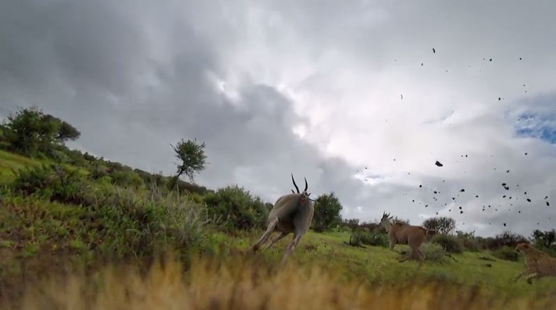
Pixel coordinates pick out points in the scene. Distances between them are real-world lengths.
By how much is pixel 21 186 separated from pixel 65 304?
739cm

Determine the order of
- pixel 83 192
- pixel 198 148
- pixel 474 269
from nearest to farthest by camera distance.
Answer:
pixel 83 192
pixel 474 269
pixel 198 148

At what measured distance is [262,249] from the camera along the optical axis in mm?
8406

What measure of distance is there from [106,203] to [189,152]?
2156 centimetres

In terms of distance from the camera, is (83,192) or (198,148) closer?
(83,192)

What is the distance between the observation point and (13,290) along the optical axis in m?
3.47

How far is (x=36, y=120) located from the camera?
2406 centimetres

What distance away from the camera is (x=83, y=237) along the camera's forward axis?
626 cm

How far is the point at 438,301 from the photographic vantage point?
3223mm

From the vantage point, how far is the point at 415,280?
16.2ft

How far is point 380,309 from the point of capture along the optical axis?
269cm

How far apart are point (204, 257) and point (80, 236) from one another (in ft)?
9.02

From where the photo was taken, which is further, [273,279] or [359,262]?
[359,262]

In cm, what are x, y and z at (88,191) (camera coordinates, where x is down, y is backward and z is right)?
(91, -840, -468)

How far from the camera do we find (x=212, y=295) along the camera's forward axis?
2471mm

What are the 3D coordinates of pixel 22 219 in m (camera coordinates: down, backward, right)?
(1.20, -6.29, -4.74)

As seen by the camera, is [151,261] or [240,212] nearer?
[151,261]

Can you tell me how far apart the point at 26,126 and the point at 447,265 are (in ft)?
88.0

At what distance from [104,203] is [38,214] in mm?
1412

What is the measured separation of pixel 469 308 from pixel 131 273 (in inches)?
125

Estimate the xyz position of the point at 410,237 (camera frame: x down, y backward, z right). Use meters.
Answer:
(3.47, -14.20, 5.53)

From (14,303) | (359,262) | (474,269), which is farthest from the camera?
(474,269)

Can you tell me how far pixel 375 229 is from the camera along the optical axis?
25.2m
